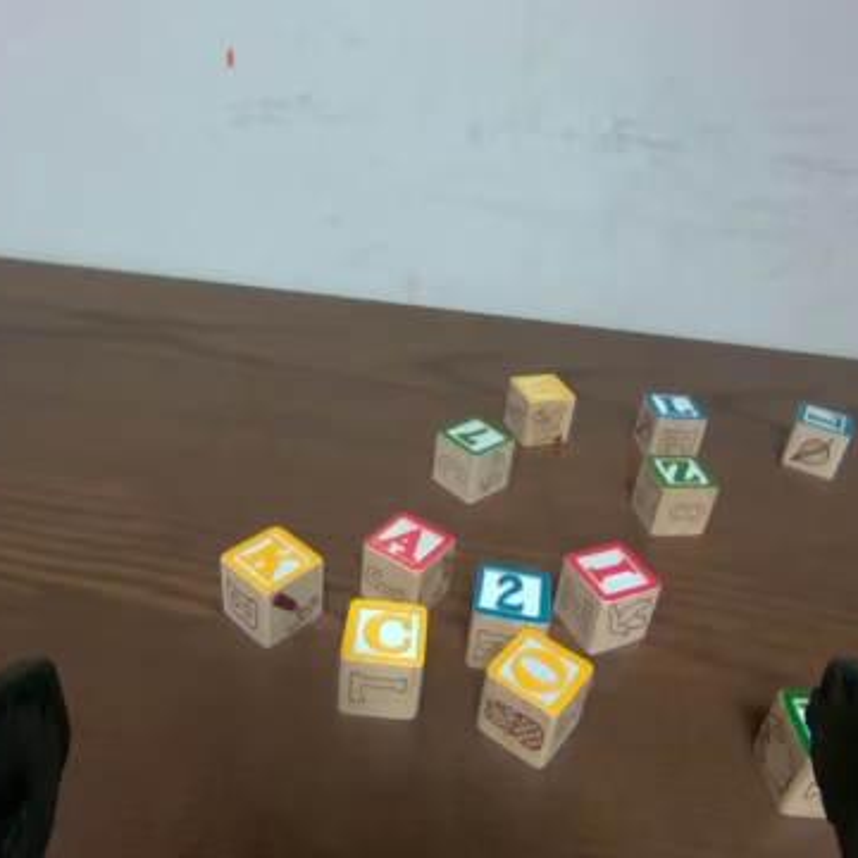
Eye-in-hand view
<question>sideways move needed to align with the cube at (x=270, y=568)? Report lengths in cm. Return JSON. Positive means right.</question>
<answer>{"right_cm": -6}</answer>
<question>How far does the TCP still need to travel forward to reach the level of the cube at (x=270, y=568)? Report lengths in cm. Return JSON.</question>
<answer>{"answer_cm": 18}</answer>
